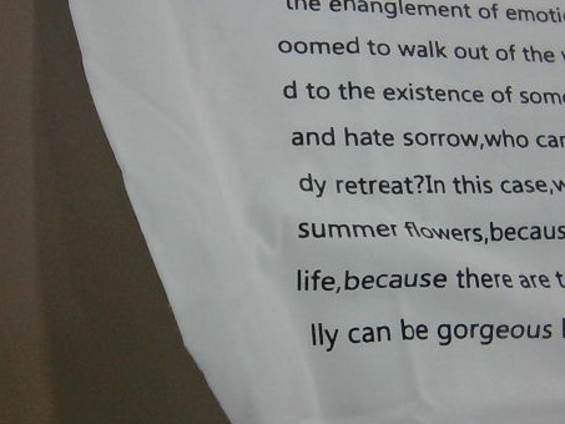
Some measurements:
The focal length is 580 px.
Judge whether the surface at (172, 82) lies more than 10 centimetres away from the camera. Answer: Yes
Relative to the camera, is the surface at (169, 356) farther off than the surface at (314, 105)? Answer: No
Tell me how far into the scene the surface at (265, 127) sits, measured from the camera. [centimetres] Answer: About 25.9 centimetres
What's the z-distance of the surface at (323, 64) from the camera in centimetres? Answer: About 27.2 centimetres
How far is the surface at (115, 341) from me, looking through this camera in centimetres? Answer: About 22.8 centimetres
